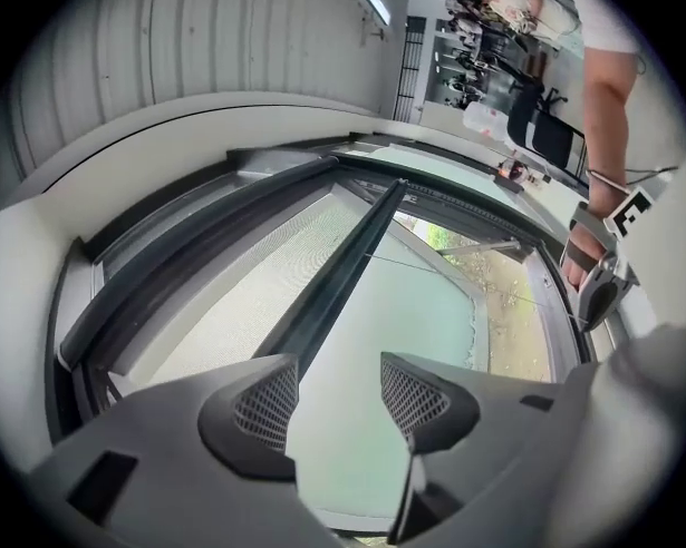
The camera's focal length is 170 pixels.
Relative to the camera, is the surface at <411, 324> nearer than the surface at <251, 342>? (yes/no)
=> no
How far is it from the surface at <350, 341> over to the surface at <251, 342>? Tell me briefly.
=> roughly 0.198 metres
Taking 0.7 metres as the threshold, is the surface at <435, 158> beyond it from the camera? (yes/no)
=> yes
Distance from camera: which is greater, the surface at <466, 150> or the surface at <231, 169>? Tell me briefly.
=> The surface at <466, 150> is further.
From the camera's viewpoint, is the surface at <350, 341> closer in than the surface at <340, 137>? (yes/no)
=> yes
how far away is the surface at <231, 169> from the surface at <466, 150>
Tell me briefly.
=> Around 3.042 metres, point to point.
